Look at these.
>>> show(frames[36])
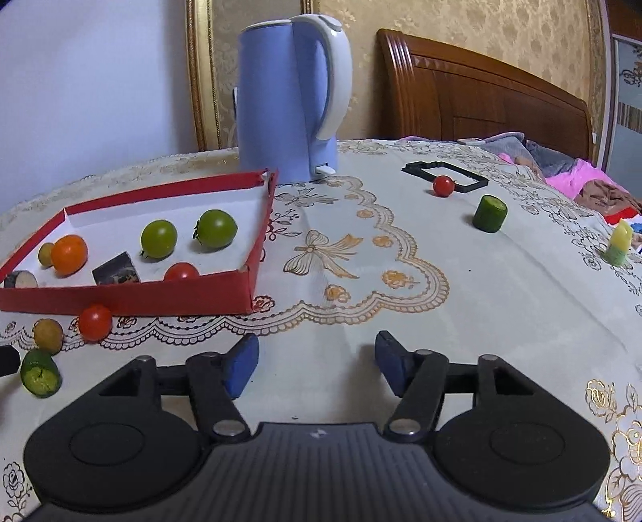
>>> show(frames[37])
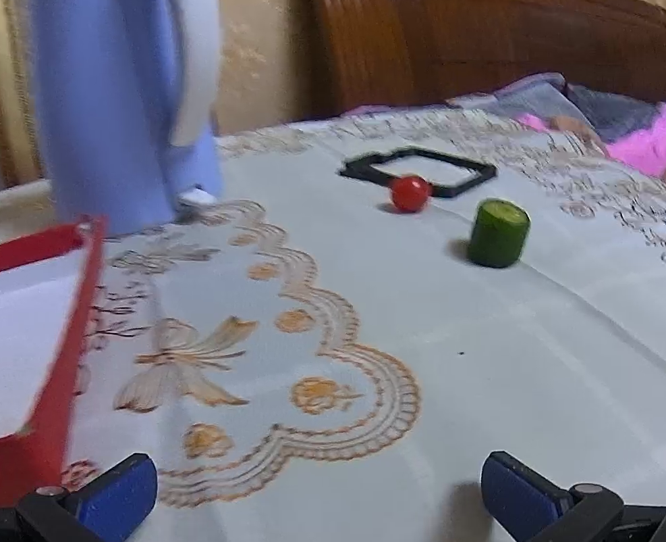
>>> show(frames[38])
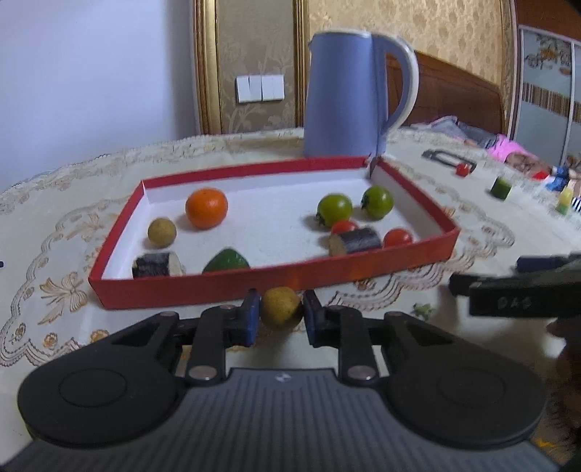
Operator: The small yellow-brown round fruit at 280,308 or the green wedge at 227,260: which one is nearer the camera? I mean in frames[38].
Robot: small yellow-brown round fruit
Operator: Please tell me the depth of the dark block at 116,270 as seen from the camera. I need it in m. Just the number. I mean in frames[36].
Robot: 0.182
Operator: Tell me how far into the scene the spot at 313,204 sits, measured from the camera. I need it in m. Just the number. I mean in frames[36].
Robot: 0.322
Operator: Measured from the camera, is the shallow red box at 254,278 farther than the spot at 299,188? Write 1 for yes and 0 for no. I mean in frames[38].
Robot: 0
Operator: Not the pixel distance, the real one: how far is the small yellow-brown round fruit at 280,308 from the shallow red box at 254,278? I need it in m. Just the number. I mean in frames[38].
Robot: 0.046
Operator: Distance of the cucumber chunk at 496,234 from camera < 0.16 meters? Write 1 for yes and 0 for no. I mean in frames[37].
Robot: 0
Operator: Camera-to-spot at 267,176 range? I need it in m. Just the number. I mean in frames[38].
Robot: 0.334
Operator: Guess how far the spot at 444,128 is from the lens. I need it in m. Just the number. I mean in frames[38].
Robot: 1.104
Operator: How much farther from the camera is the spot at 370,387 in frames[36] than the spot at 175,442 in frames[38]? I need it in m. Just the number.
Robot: 0.106
